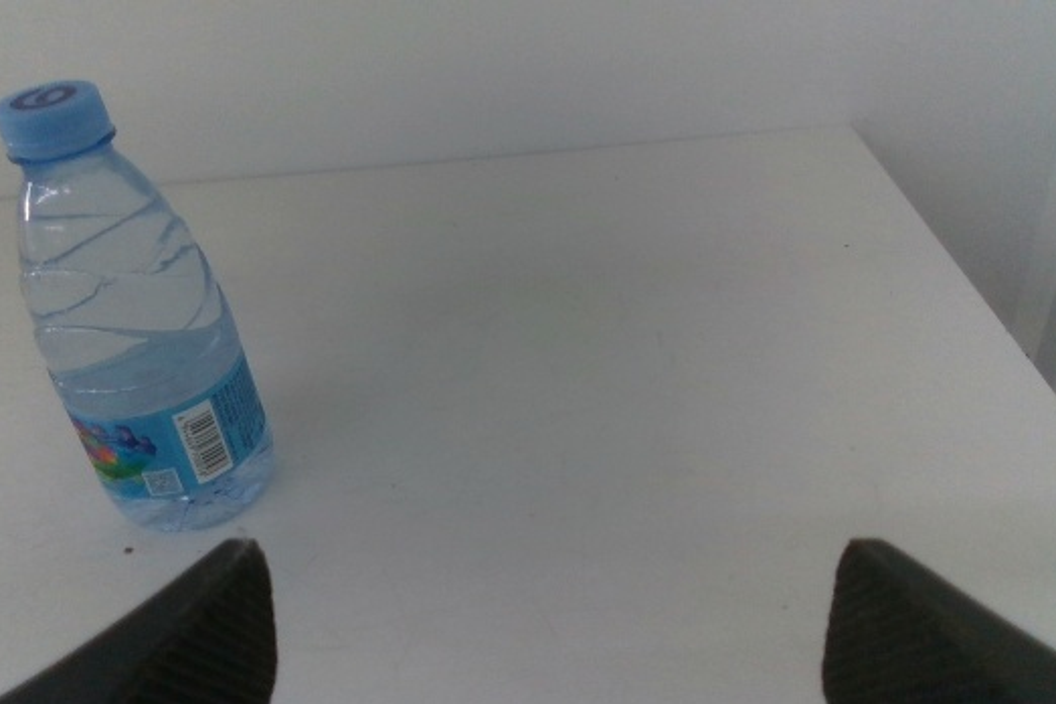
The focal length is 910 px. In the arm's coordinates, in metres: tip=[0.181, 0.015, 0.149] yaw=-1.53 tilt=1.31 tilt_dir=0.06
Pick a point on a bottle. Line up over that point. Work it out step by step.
Bottle: pixel (134, 326)
Spot straight below the gripper: below the picture
Error right in the picture: about -0.134 m
Error up in the picture: about 0.178 m
Picture right, in the arm's axes = (cos(yaw), sin(yaw)) = (cos(-1.53), sin(-1.53)) = (0.041, -0.999)
Picture up, in the arm's axes = (-sin(yaw), cos(yaw)) = (0.999, 0.041)
Move = error right * picture right + error up * picture up = -0.134 * (0.041, -0.999) + 0.178 * (0.999, 0.041) = (0.172, 0.141) m
New position = tip + move = (0.181, 0.015) + (0.172, 0.141) = (0.353, 0.156) m
Distance to move = sqrt(0.172^2 + 0.141^2) = 0.222 m
Already lined up (within 0.02 m)? 0.222 >= 0.02, so no
